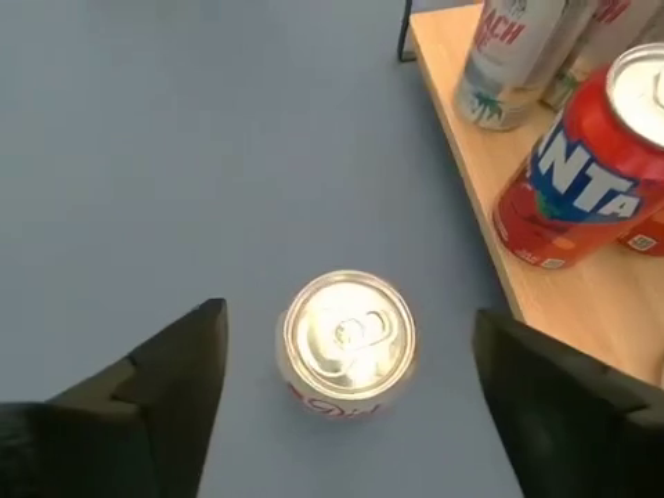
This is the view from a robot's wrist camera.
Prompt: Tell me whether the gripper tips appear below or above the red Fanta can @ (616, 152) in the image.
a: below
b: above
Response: a: below

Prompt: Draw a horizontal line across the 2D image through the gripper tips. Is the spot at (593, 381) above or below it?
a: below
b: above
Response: a: below

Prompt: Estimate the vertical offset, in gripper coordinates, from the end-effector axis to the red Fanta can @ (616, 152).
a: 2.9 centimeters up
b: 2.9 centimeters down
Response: a: 2.9 centimeters up

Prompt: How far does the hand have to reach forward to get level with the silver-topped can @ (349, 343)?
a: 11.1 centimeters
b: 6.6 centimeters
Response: b: 6.6 centimeters

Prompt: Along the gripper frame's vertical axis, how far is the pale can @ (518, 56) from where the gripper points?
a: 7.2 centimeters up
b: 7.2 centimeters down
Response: a: 7.2 centimeters up

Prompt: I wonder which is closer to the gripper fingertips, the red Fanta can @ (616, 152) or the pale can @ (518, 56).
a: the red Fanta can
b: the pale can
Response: a: the red Fanta can

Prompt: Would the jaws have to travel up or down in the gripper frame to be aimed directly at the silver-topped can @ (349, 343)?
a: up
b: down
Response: b: down

